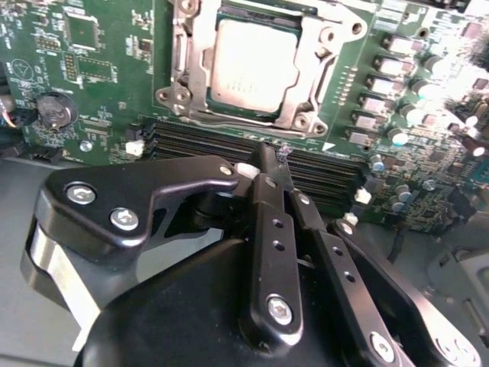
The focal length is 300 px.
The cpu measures 4.3 centimeters across.
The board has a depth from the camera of 17.7 centimeters.
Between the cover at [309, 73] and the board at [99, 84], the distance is 12.1 centimeters.
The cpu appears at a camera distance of 15.4 centimeters.
